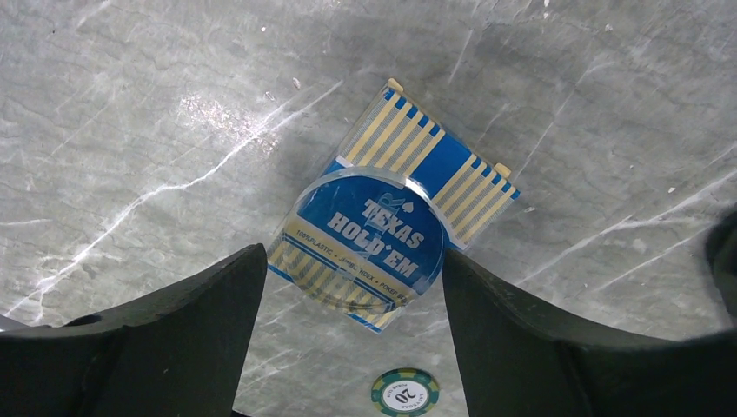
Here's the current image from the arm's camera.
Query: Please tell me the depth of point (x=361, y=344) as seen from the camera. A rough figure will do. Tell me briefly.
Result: The depth of point (x=361, y=344) is 207 millimetres.
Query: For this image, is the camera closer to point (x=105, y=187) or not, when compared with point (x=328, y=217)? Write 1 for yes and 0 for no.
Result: 0
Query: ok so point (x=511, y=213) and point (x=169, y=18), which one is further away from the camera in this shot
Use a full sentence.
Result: Between point (x=511, y=213) and point (x=169, y=18), the greater distance from the camera belongs to point (x=511, y=213).
